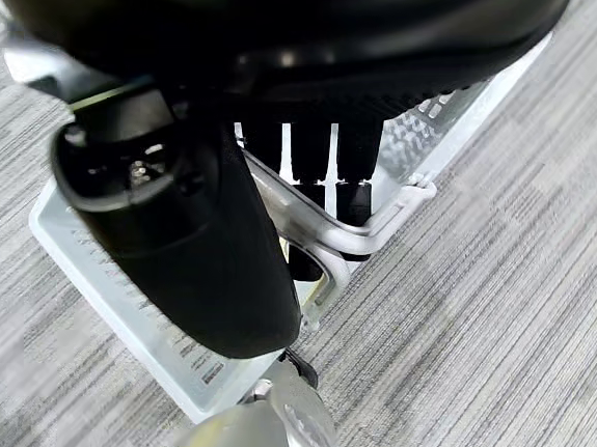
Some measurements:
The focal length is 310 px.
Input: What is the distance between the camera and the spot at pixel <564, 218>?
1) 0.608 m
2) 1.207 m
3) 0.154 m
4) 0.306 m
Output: 1) 0.608 m
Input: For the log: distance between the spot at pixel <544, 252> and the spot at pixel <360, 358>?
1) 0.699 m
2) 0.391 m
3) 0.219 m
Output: 2) 0.391 m
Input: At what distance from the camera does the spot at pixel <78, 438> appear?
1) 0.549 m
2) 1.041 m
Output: 1) 0.549 m
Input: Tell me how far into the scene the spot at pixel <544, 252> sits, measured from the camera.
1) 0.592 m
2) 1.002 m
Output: 1) 0.592 m
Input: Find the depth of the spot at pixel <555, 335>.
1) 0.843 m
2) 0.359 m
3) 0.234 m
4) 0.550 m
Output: 4) 0.550 m
